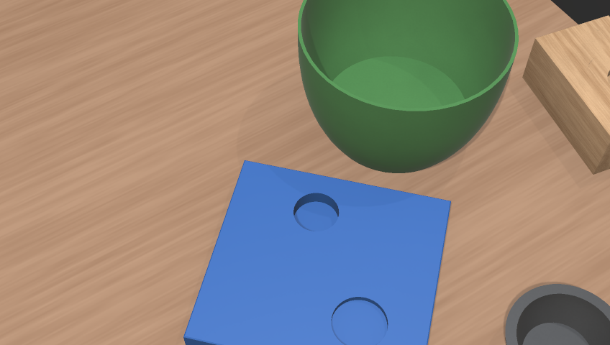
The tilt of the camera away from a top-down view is 35 degrees.
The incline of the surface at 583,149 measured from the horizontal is 90 degrees.
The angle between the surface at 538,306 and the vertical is 19 degrees.
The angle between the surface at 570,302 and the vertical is 17 degrees.
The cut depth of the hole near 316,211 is 8 millimetres.
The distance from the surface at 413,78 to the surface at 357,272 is 130 millimetres.
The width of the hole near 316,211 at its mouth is 22 millimetres.
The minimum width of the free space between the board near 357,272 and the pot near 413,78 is 12 millimetres.
